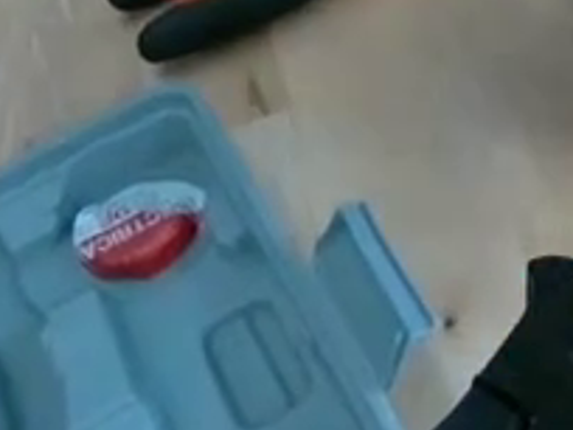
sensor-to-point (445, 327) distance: 0.223 metres.
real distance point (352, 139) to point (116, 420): 0.099 metres.
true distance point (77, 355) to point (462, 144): 0.112 metres.
